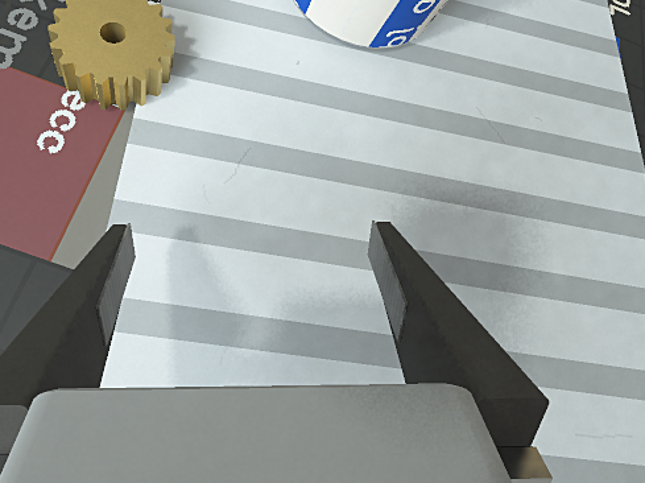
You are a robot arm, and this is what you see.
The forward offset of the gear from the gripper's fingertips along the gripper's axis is 56 millimetres.
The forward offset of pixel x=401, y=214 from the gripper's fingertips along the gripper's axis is 47 millimetres.
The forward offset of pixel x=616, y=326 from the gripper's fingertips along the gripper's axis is 26 millimetres.
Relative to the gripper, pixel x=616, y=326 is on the right.
